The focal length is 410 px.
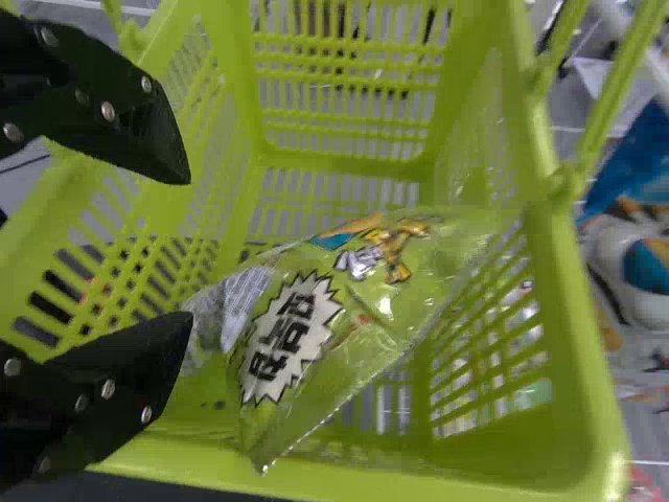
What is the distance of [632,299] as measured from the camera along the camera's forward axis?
14.56 inches

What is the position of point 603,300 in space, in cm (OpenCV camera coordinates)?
(25.7, 5.1, 39.7)

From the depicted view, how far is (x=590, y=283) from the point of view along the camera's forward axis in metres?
0.414

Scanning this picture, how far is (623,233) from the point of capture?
0.386 meters

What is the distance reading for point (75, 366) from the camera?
0.126 m

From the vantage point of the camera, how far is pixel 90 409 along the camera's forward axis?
113mm

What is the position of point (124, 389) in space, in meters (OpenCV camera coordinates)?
(-0.066, 0.043, 0.125)

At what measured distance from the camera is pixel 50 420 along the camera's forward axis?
0.350ft

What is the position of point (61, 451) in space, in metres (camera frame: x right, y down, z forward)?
(-0.072, 0.053, 0.106)

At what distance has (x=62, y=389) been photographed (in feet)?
0.344

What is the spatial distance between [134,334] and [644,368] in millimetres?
410

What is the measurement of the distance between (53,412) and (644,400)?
491mm

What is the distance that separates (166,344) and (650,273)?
396mm

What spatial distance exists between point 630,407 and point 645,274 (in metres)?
0.161

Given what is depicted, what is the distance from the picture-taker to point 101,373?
0.123 m

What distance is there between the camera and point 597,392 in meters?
0.158
